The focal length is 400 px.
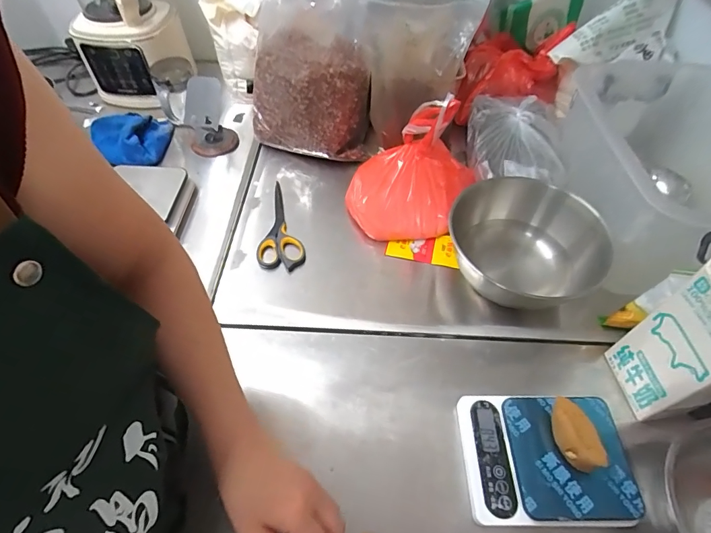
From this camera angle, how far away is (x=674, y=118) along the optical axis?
0.649 metres

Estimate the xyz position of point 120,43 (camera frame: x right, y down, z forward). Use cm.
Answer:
(-47.0, -44.6, 79.9)

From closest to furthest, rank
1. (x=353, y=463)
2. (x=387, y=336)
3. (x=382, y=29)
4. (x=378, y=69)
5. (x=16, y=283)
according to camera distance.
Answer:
(x=16, y=283), (x=353, y=463), (x=387, y=336), (x=382, y=29), (x=378, y=69)

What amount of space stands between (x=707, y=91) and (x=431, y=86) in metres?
0.418

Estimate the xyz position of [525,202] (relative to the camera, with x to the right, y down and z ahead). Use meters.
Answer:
(0.264, -0.100, 0.620)

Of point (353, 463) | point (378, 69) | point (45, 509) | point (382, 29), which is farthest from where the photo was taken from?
point (378, 69)

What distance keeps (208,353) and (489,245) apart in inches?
18.17

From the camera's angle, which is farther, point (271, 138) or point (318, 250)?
point (271, 138)

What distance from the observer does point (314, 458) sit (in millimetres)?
468

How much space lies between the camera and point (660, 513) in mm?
448

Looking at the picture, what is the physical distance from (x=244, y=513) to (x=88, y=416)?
0.179m

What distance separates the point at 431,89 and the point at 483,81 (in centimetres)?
13.5

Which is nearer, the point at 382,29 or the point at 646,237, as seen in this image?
the point at 646,237

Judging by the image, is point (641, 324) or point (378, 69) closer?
point (641, 324)

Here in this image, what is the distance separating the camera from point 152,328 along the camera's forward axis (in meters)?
0.276

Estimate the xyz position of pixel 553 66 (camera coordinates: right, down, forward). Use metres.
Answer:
(0.378, -0.383, 0.765)

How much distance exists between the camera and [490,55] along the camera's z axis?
30.43 inches

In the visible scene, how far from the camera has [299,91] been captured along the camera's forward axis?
688 mm

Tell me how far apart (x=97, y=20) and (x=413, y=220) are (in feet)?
2.458

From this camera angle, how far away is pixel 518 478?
1.409ft

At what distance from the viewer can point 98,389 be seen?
23.6 cm

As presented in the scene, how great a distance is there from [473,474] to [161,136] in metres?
0.815

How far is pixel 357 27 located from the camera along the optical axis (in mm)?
668
